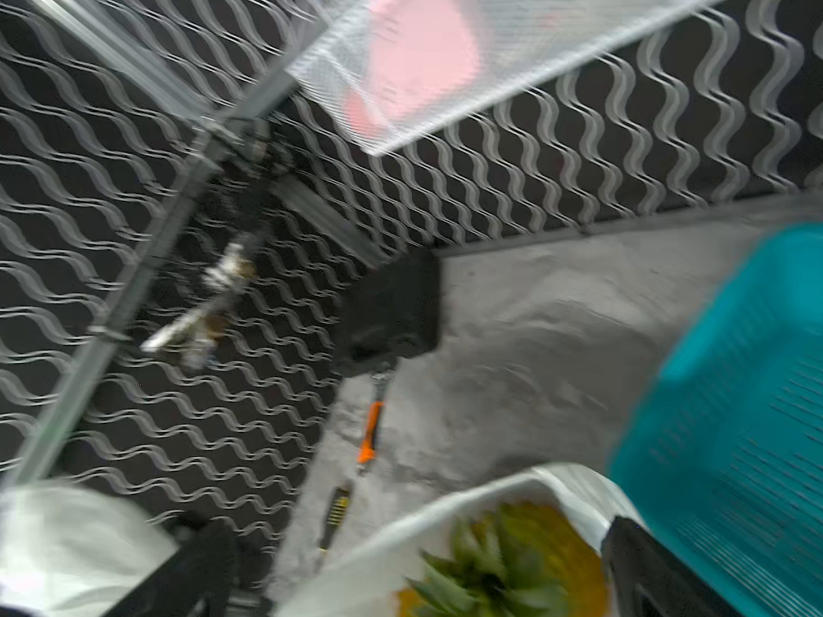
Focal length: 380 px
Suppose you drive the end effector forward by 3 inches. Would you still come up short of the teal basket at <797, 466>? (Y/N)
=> Y.
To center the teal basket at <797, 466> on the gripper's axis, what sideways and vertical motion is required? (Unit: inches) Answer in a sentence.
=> The in-plane displacement from the gripper axis to the teal basket at <797, 466> amounts to 12 inches right and 6 inches down.
